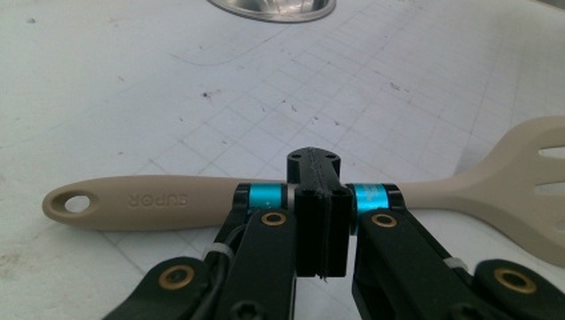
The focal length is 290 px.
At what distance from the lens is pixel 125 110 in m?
0.172

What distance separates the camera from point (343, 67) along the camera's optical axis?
23.5cm

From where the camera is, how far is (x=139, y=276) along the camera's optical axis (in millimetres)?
114

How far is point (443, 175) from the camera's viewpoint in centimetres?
17.4

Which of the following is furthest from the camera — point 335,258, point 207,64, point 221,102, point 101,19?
point 101,19

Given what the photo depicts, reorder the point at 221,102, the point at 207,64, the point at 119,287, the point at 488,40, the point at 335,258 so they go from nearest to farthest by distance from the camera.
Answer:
the point at 335,258 → the point at 119,287 → the point at 221,102 → the point at 207,64 → the point at 488,40

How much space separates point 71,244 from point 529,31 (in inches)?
19.39

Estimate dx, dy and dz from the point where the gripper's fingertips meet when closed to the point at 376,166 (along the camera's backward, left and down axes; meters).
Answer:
(-0.059, -0.046, -0.002)

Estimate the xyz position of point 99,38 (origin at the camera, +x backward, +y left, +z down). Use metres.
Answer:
(-0.214, 0.136, -0.091)

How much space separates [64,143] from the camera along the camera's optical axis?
0.493 ft

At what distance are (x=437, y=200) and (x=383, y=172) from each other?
3.2 centimetres

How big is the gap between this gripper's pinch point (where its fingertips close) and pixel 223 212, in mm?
39

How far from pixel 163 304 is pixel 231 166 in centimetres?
11.3

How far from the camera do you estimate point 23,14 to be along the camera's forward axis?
22.0 cm

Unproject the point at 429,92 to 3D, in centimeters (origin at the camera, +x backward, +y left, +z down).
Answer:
(-23.1, -11.9, -5.3)

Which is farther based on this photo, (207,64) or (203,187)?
(207,64)

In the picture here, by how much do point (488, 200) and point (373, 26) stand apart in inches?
8.47

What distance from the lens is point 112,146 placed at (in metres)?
0.153

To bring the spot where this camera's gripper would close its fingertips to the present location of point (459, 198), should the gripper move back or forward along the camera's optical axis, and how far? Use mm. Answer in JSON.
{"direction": "forward", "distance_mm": 41}

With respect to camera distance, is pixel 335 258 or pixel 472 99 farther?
pixel 472 99

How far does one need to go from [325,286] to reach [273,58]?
0.572 feet

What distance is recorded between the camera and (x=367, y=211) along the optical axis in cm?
6.6

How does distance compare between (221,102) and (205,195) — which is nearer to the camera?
(205,195)

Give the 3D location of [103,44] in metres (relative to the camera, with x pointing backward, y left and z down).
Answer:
(-0.210, 0.131, -0.084)

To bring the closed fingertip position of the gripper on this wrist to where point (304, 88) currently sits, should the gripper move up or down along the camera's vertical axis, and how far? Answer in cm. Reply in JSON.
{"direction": "up", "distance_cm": 5.8}

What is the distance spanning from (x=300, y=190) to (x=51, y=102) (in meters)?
0.174

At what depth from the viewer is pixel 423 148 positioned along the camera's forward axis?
187 mm
